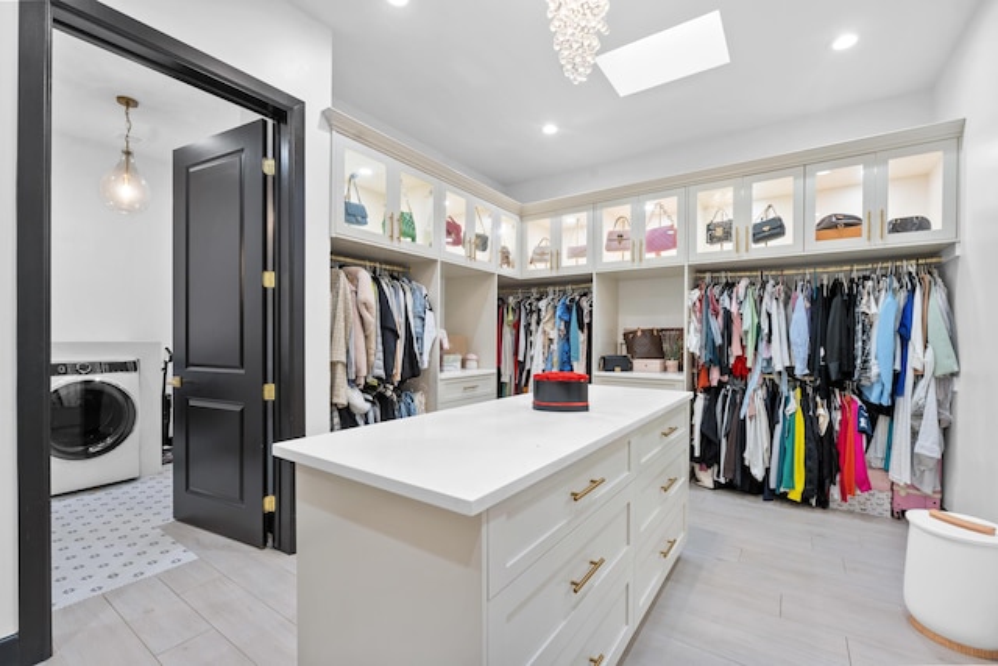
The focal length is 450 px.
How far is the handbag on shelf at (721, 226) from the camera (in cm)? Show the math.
Edge pixels: (719, 209), (719, 245)
True span ≈ 27.2 cm
Span in the image = 245 - 209 = 36 px
Depth = focal length × true span / span in the image = 450 × 27.2 / 36 = 340.0 cm
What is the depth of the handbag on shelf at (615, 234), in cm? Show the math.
Edge pixels: (618, 216), (618, 252)
True span ≈ 30.8 cm
Span in the image = 252 - 216 = 36 px
Depth = focal length × true span / span in the image = 450 × 30.8 / 36 = 385.0 cm
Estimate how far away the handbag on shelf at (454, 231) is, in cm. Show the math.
Edge pixels: (451, 216), (453, 247)
True span ≈ 24.4 cm
Span in the image = √((453 - 451)² + (247 - 216)²) = 31 px
Depth = focal length × true span / span in the image = 450 × 24.4 / 31 = 354.2 cm
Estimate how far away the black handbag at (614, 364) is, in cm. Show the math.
Edge pixels: (599, 363), (633, 363)
True span ≈ 28.9 cm
Span in the image = 633 - 599 = 34 px
Depth = focal length × true span / span in the image = 450 × 28.9 / 34 = 382.5 cm
